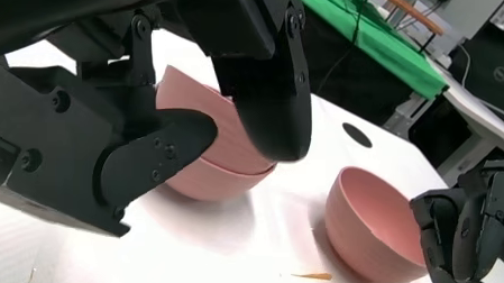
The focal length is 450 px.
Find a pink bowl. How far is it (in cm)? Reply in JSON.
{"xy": [367, 238], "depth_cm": 36.7}
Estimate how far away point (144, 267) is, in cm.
27.7
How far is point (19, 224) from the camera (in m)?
0.253
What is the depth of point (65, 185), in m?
0.094
